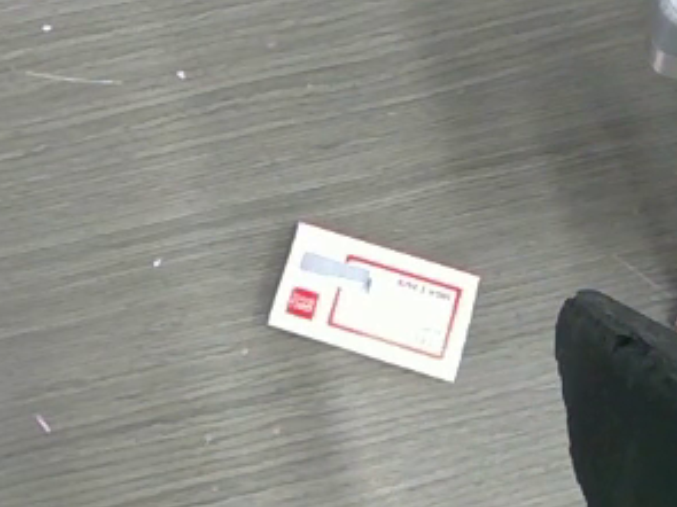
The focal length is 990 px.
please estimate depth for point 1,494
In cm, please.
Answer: ~34.3 cm
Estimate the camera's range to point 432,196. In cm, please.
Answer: ~37.4 cm
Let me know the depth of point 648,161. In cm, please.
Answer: ~38.3 cm
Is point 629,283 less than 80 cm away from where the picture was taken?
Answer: Yes
